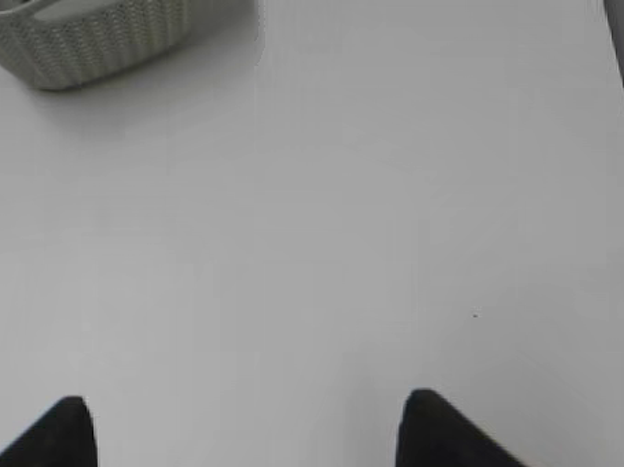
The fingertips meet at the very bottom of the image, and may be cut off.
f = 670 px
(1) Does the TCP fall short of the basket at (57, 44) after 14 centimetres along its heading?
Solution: yes
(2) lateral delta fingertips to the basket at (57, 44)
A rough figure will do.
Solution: Estimate: 4 inches left.
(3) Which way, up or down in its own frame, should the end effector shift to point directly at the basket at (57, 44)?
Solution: Move the gripper up.
